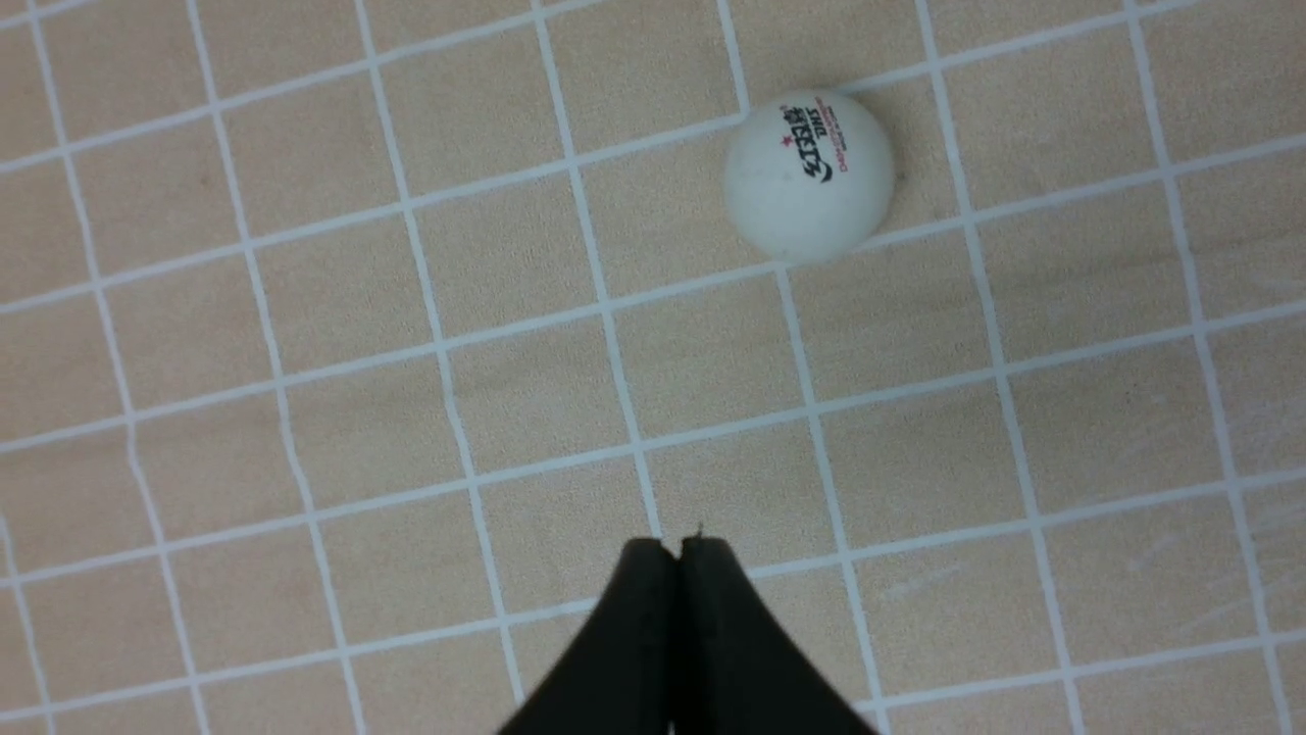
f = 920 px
Input: How wide do my fingers need to spread to hold the table tennis ball at (809, 159), in cm?
Output: 3.7
Input: How far into the scene is the table tennis ball at (809, 159), counting from the camera, in cm?
Output: 19.9
